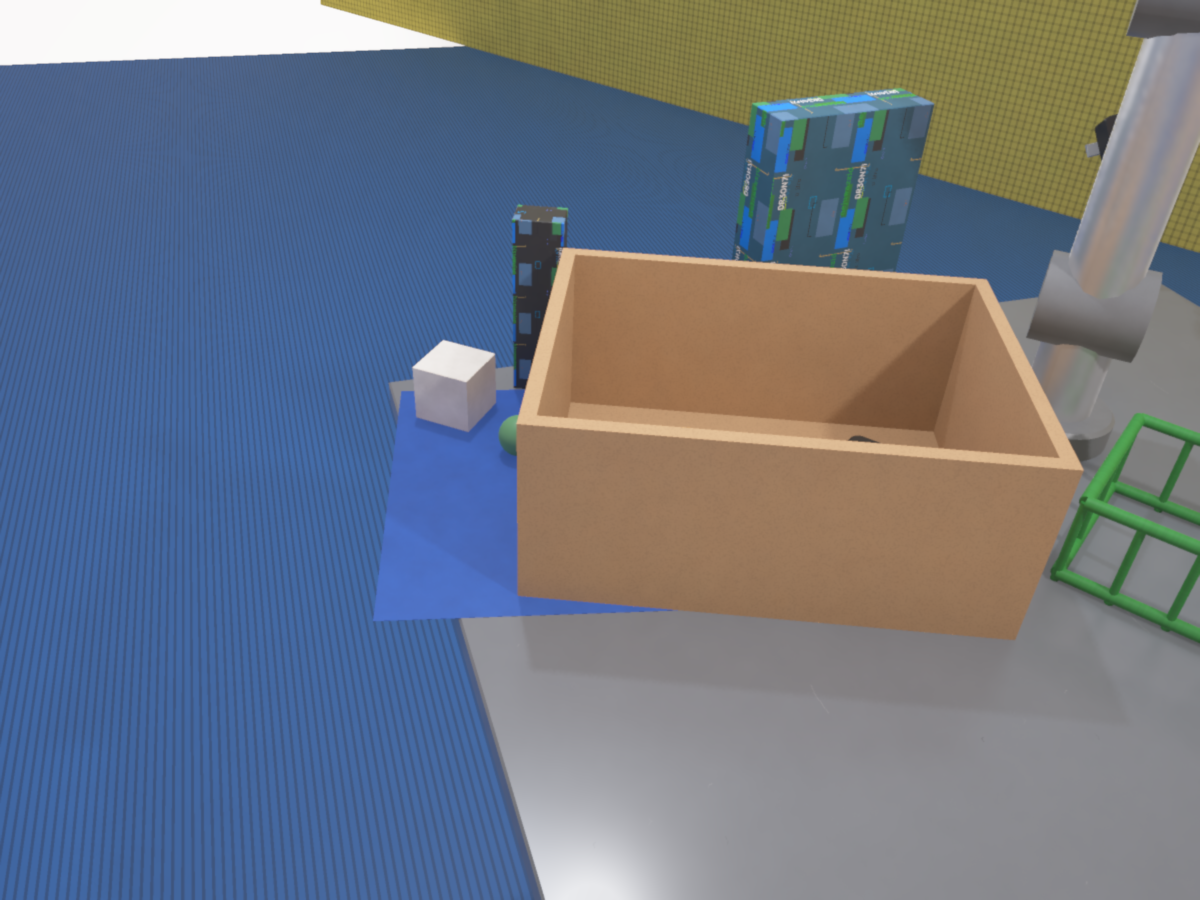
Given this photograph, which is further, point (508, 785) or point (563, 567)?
point (563, 567)

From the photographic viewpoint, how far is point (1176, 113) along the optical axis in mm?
815

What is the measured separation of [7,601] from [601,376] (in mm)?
1428

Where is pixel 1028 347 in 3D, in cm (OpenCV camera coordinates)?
(50.7, -12.1, 119.9)

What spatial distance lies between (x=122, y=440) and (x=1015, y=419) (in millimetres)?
2047

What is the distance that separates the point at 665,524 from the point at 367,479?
1.551 m

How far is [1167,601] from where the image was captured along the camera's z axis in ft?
2.799

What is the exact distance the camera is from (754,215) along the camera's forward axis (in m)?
1.013

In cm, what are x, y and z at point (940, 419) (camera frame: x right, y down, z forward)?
(34.2, -3.1, 101.9)

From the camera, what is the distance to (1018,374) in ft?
2.672

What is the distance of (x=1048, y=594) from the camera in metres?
0.854

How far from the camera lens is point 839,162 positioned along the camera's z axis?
3.252 ft

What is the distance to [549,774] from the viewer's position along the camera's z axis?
68.8cm

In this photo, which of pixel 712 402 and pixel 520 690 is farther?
pixel 712 402

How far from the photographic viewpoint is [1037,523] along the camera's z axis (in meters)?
0.739

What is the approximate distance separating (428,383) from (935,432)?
1.686 feet

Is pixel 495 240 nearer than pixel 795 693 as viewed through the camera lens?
No
